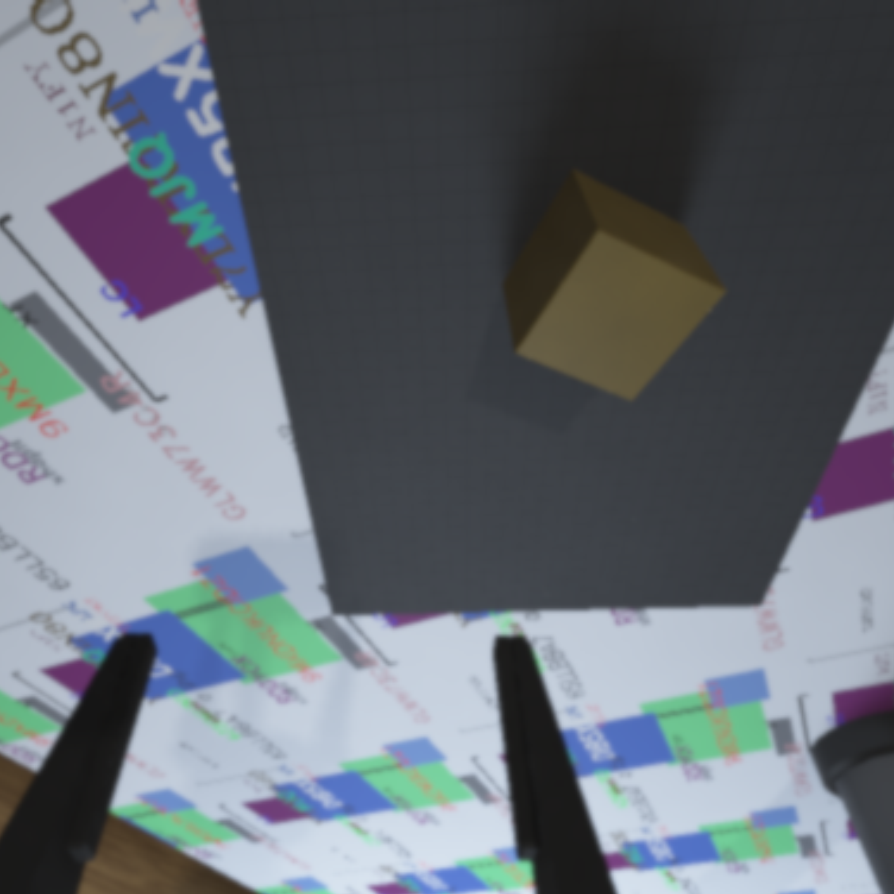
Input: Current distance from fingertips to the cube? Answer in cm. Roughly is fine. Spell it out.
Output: thirteen centimetres
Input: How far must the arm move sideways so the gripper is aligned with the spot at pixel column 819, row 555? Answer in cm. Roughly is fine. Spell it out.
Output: right twenty-one centimetres
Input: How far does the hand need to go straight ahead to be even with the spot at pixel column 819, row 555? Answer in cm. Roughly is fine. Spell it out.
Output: sixteen centimetres
